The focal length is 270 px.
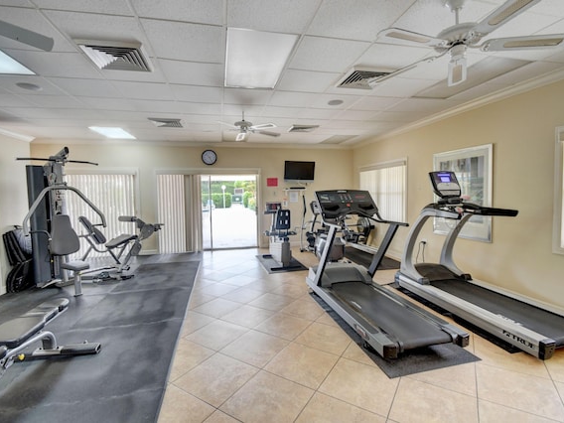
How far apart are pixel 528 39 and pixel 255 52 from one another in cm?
202

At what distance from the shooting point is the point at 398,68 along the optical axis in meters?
2.87

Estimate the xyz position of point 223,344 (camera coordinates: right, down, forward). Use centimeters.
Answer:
(-57, 130, 265)

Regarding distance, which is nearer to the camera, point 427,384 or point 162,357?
point 427,384

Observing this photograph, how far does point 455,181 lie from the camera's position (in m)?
3.52

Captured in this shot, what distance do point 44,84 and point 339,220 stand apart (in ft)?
12.6

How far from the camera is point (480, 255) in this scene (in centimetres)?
396

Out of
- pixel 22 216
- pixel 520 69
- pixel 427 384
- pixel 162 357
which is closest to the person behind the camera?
pixel 427 384

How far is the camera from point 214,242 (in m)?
8.06

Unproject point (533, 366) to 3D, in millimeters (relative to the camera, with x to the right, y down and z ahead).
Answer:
(2066, 1276, 2224)

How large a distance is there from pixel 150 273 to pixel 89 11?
4.22 metres

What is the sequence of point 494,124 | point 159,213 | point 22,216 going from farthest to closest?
point 159,213, point 22,216, point 494,124

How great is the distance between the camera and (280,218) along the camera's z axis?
589 cm

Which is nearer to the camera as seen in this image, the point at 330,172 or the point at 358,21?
the point at 358,21

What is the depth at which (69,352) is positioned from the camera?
248 cm

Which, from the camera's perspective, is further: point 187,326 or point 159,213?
point 159,213

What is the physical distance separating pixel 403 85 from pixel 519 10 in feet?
6.04

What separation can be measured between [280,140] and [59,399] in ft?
19.3

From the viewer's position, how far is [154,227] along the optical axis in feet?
17.5

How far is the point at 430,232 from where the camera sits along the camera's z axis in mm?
4903

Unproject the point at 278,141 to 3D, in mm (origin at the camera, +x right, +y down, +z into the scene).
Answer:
(-90, -1763, 6812)

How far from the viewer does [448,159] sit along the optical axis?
4.46m

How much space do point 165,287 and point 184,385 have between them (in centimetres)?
247
